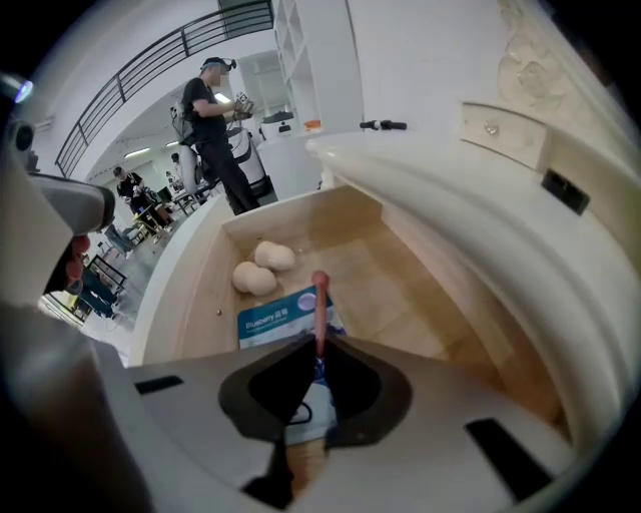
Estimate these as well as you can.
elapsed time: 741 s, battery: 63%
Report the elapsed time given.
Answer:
741 s
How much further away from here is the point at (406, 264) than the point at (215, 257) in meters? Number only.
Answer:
0.026
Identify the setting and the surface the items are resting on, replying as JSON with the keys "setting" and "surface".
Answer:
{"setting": "bright white indoor room", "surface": "wooden bottom of an open drawer"}
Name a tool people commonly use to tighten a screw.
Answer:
A screwdriver
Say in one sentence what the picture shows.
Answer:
A wide-angle view shows a gripper over an open drawer holding a few items, with people in a white room in the background.
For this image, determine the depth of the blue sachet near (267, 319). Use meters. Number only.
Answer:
0.165
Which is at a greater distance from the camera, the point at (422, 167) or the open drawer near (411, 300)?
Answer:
open drawer near (411, 300)
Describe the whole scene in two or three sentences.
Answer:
A robot gripper with dark jaws reaches into an open drawer with a wooden interior, where a reddish stick-like object stands near the jaw tips. Pale rounded objects and a blue-and-white packet lie inside the drawer. Behind it is a bright white room with a curved black railing above and several people, one of them in dark clothes and a cap.
